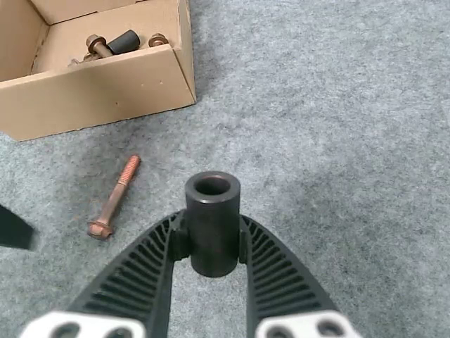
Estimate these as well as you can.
depth at the bolt near (114, 199) ... 25.7 centimeters
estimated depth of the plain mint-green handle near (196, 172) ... No plain mint-green handle visible
box pixel ... (106, 84)
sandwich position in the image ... Not in view
the black sleeve near (212, 222) width estimate ... 2.0 centimeters
